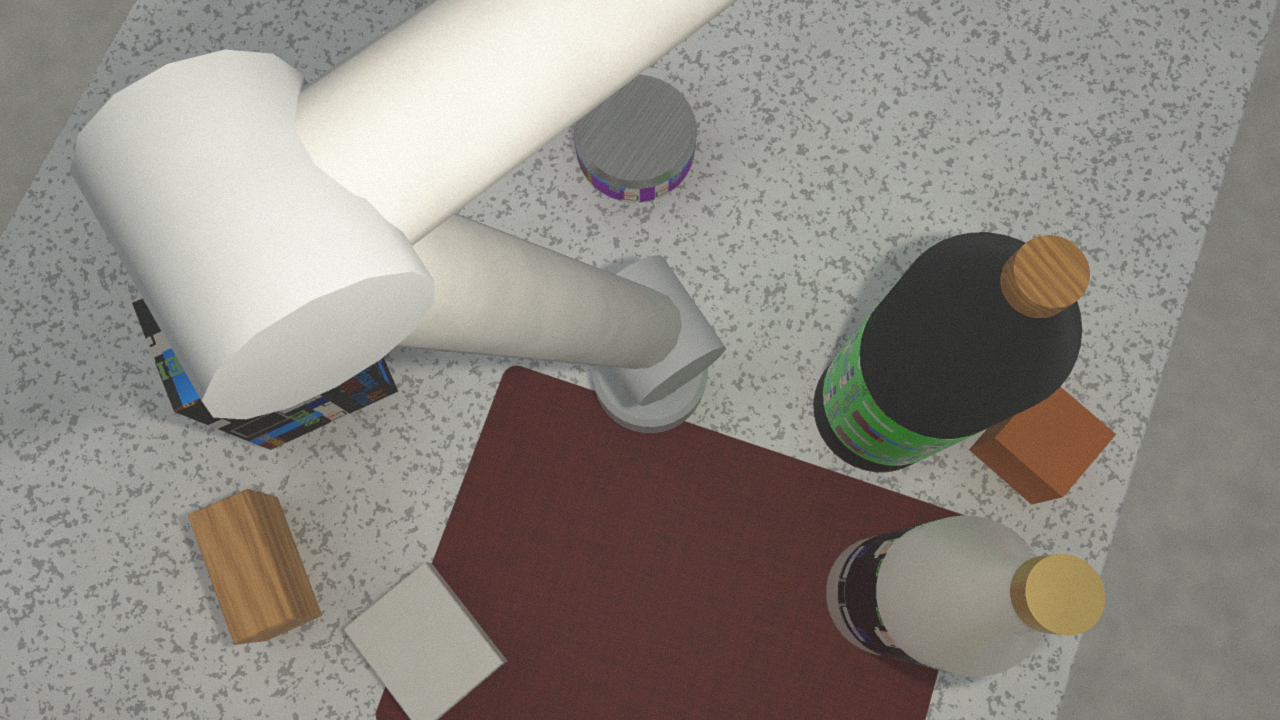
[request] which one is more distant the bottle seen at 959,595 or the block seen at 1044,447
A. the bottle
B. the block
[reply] B. the block
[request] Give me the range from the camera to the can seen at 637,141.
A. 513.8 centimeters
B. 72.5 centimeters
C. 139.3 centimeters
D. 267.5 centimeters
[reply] B. 72.5 centimeters
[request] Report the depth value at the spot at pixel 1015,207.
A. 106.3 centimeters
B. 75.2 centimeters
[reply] B. 75.2 centimeters
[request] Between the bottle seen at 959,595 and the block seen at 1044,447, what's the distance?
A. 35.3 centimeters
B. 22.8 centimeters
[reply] B. 22.8 centimeters
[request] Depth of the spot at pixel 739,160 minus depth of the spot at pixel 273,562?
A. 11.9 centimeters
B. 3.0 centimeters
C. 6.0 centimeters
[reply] A. 11.9 centimeters
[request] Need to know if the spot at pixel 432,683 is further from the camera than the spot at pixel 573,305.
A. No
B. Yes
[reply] B. Yes
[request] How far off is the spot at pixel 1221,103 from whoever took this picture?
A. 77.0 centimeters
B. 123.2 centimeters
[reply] A. 77.0 centimeters
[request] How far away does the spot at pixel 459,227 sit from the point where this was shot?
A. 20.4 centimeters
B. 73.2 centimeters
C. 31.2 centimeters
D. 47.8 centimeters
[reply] C. 31.2 centimeters
